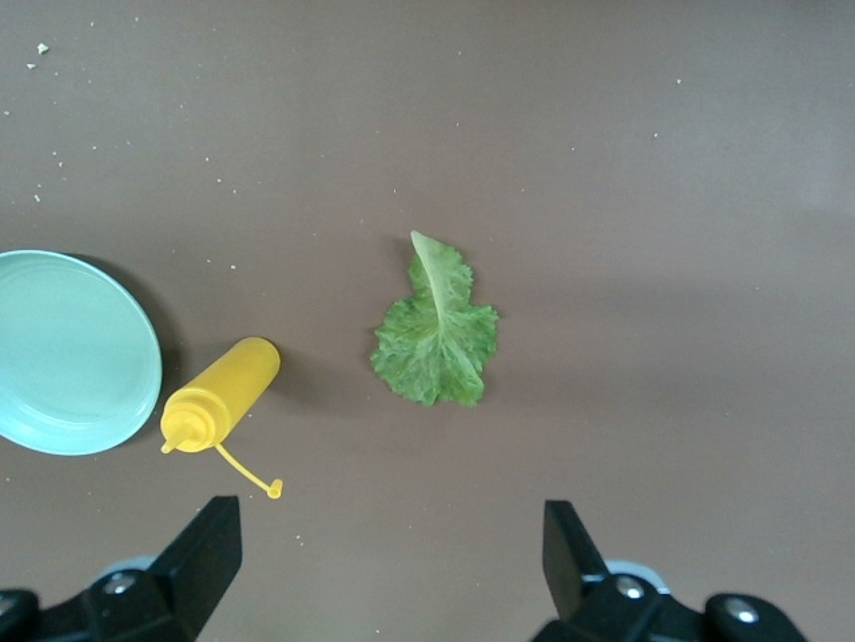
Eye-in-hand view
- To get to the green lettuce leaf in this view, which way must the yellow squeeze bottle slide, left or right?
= right
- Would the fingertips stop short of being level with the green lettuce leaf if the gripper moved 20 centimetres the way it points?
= Yes.
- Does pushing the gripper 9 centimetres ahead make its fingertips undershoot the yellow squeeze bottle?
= Yes.
